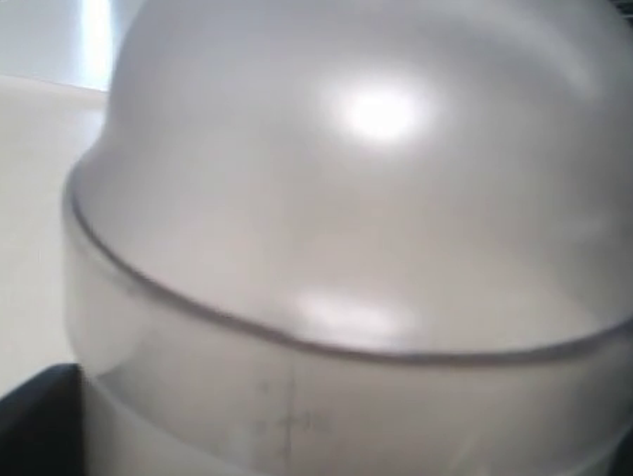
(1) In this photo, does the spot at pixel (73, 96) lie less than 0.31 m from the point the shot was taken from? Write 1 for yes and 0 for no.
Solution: 0
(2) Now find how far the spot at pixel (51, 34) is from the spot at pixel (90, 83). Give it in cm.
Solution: About 21.6 cm apart.
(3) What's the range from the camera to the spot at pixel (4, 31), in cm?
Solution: Roughly 84.4 cm.
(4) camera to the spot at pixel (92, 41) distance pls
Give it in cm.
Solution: 85.7 cm or so.
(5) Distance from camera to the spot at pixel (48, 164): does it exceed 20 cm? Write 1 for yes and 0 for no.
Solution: 1
